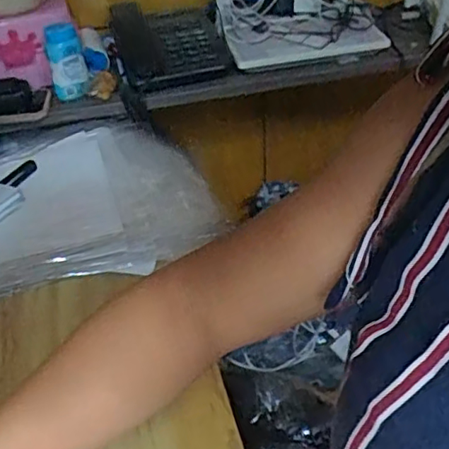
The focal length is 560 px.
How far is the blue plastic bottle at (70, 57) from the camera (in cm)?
77.2
